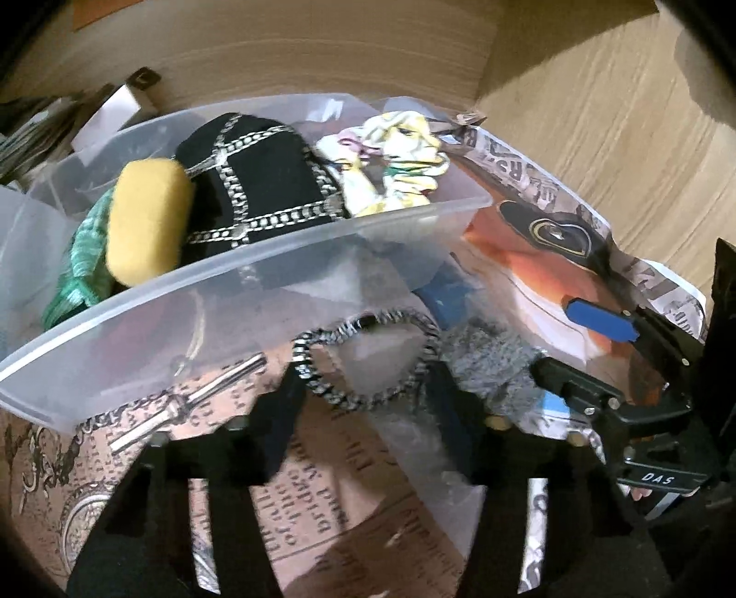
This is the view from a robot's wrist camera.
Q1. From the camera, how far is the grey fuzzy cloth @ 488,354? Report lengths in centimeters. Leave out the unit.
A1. 13.7

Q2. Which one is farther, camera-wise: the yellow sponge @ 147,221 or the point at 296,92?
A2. point at 296,92

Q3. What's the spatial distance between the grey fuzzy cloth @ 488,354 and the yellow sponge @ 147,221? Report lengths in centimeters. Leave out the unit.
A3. 17.4

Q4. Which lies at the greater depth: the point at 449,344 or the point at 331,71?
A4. point at 331,71

